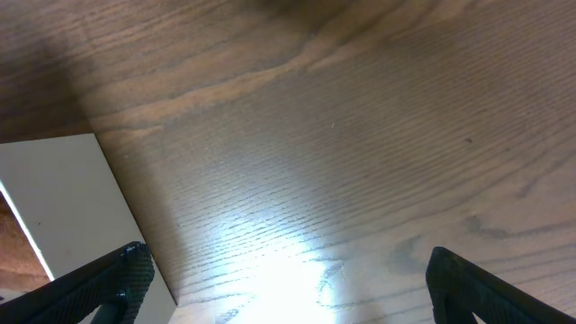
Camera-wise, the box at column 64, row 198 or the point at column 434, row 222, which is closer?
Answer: The box at column 64, row 198
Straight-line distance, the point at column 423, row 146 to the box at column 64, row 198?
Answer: 28.9 centimetres
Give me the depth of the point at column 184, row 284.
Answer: 28.5 centimetres
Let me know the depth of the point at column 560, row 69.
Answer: 25.4 centimetres
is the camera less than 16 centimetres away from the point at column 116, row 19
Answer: No
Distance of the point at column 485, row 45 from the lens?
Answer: 25.1 centimetres
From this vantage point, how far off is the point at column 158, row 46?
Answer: 24.9 centimetres
